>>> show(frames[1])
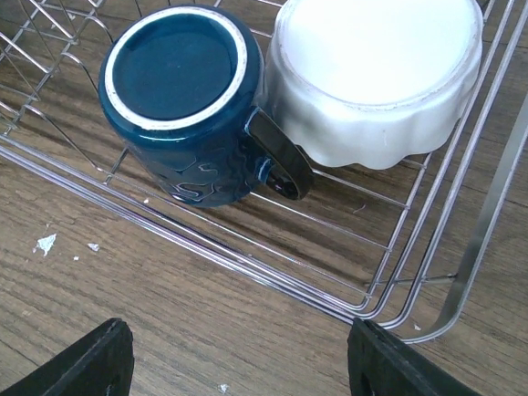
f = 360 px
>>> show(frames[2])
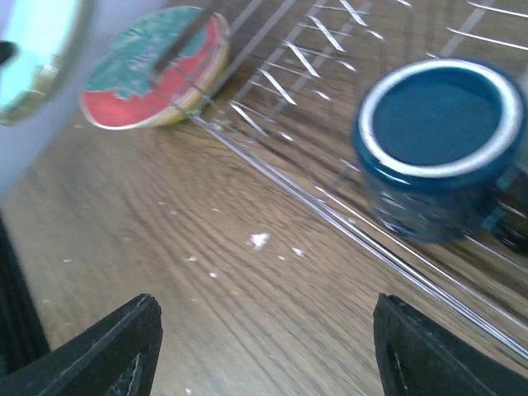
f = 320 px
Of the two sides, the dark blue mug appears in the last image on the right.
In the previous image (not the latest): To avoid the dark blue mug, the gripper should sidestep right.
